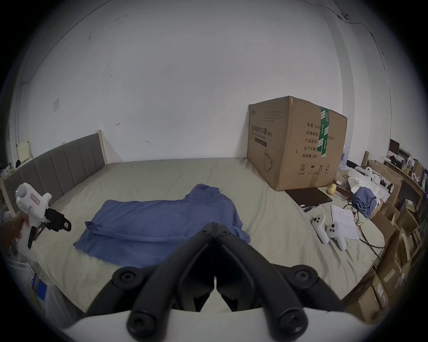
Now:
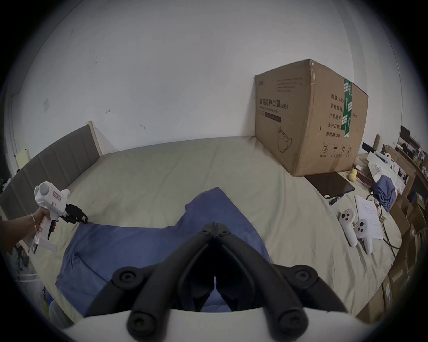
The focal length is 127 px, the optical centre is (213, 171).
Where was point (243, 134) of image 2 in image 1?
[237, 155]
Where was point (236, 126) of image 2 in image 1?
[231, 148]
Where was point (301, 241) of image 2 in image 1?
[275, 235]
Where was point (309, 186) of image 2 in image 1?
[287, 198]
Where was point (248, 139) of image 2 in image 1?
[241, 160]
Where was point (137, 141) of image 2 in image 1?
[142, 155]
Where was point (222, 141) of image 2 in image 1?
[218, 161]
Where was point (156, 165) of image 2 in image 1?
[162, 177]
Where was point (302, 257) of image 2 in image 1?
[276, 250]
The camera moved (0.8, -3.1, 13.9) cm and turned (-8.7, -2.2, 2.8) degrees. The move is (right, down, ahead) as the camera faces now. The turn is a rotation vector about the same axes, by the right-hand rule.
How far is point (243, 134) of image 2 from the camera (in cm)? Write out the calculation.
Same point in image 1: (237, 155)
Lens distortion: small
Corrected for the turn = (237, 155) rotated by (8.7, 2.2, -2.8) degrees = (242, 133)
Disparity in x = 242 - 243 = -1 px, too small to triangulate
Depth ≈ 99.6 cm
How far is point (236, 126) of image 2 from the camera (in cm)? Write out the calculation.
Same point in image 1: (231, 148)
Lens distortion: small
Corrected for the turn = (231, 148) rotated by (8.7, 2.2, -2.8) degrees = (235, 126)
Disparity in x = 235 - 236 = -1 px, too small to triangulate
Depth ≈ 96.1 cm
